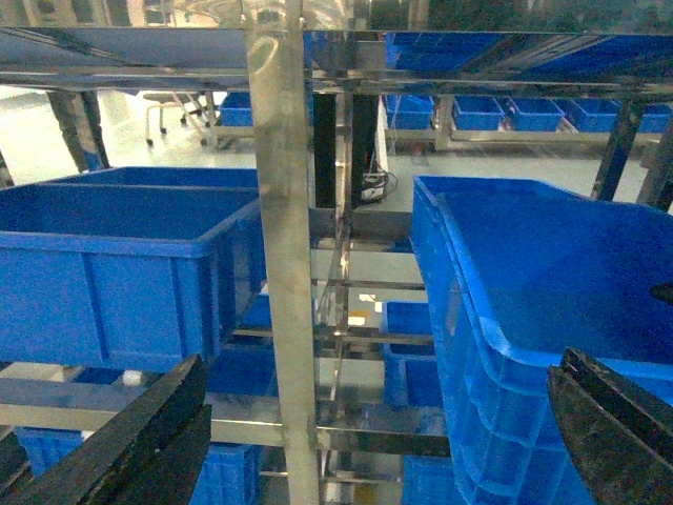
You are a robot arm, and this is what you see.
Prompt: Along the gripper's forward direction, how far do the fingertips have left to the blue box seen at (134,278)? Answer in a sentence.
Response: Moving straight along its axis, the tool tip reaches the level of the blue box seen at (134,278) after 32.2 centimetres.

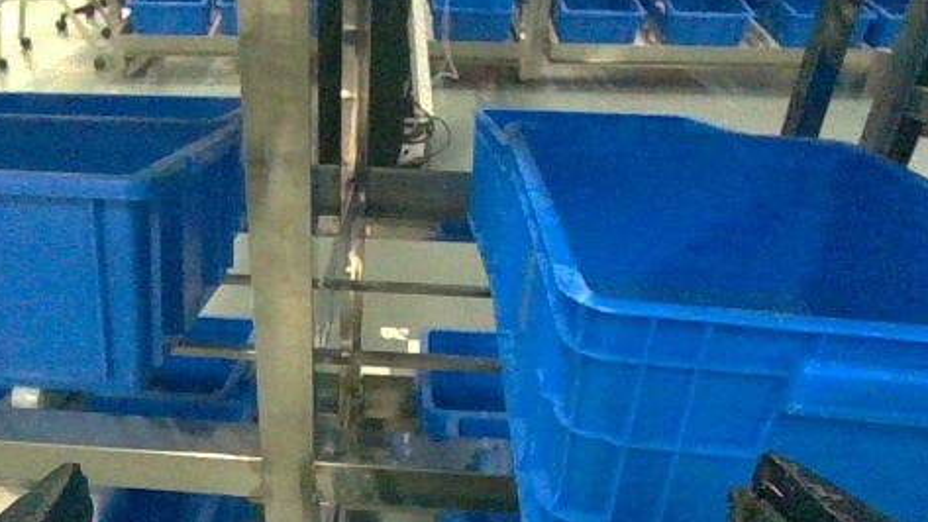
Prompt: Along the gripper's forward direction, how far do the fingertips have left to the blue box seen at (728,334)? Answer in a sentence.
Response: Moving straight along its axis, the tool tip reaches the level of the blue box seen at (728,334) after 24.1 centimetres.

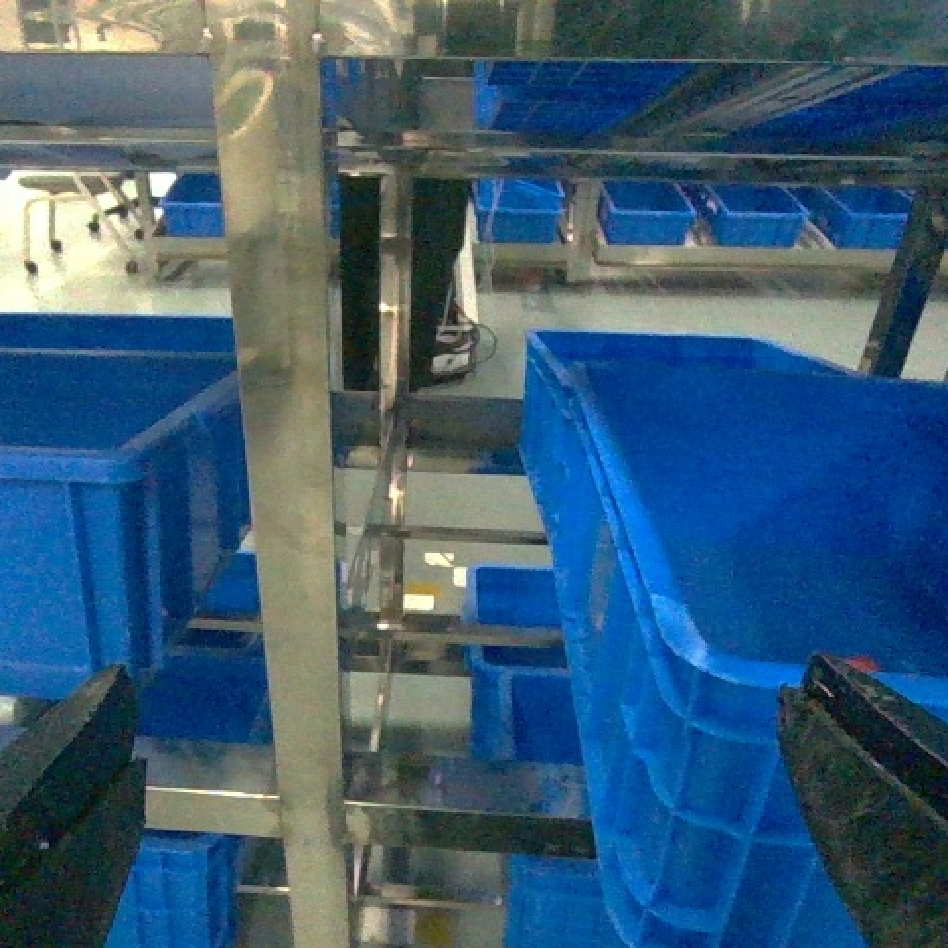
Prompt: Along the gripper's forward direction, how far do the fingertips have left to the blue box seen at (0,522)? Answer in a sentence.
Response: Moving straight along its axis, the tool tip reaches the level of the blue box seen at (0,522) after 32.4 centimetres.

